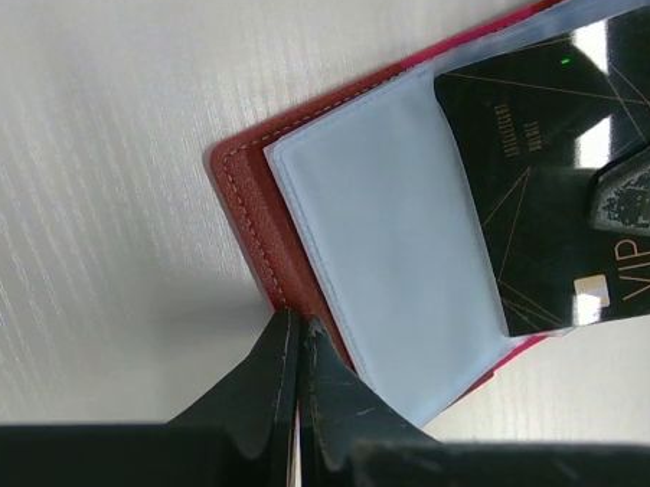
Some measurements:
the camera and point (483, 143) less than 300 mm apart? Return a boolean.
true
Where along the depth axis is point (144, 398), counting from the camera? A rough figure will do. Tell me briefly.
It's about 138 mm away.
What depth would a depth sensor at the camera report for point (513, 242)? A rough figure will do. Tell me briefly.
167 mm.
